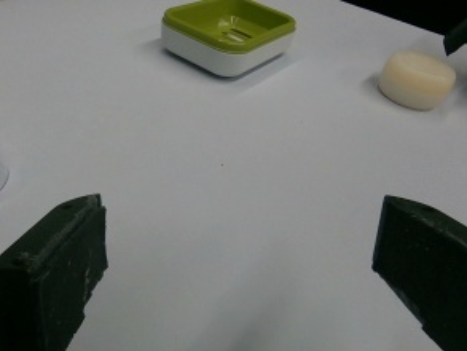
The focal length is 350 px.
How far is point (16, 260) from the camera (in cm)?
6.6
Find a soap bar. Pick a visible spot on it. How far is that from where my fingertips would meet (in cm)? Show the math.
Where the fingertips would meet: pixel (240, 214), depth ≈ 11.4 cm
Soap bar: pixel (418, 77), depth ≈ 32.2 cm
Forward = object depth − fingertip depth = 32.2 − 11.4 = 20.8 cm
Right of the fingertips ≈ 18.5 cm
Down from the fingertips ≈ -11.5 cm
Total distance = √(forward² + right² + down²) = √(20.8² + 18.5² + (-11.5)²) = 30.1 cm
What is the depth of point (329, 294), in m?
0.185
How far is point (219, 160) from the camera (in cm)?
24.4
